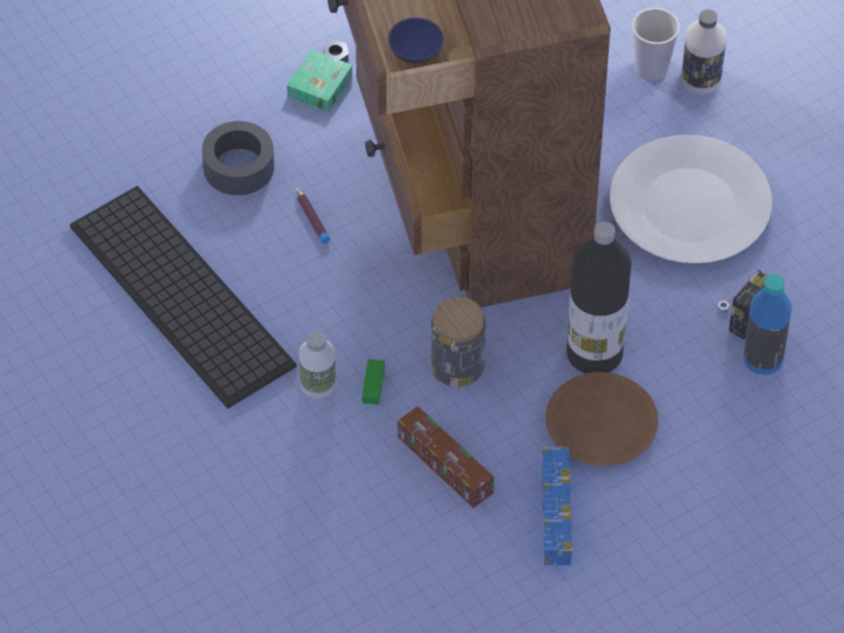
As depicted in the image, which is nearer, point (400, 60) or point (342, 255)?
point (400, 60)

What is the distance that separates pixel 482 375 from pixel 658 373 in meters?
0.271

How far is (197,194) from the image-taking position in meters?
5.332

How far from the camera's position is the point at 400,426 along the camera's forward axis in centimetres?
503.0

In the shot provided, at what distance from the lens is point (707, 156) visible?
536.8 cm

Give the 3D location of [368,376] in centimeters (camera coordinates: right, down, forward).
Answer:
(-8.3, 9.1, 510.4)

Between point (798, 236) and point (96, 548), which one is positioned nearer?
point (96, 548)

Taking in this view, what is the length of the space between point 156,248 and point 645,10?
89.1 cm

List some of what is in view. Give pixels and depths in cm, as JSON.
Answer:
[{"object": "jar", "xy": [457, 342], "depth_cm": 502.2}, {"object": "cup", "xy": [654, 42], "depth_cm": 538.3}]

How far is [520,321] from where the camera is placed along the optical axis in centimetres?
519.0

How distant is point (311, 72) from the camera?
17.860 ft

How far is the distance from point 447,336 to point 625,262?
0.293 m

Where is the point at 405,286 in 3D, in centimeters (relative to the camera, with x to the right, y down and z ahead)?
(-2.6, -4.7, 522.8)

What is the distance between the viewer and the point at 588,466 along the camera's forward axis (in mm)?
5032

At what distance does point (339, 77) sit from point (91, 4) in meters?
0.455

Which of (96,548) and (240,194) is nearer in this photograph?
(96,548)

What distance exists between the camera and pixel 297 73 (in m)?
5.443

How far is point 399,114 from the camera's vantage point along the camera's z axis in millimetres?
5253
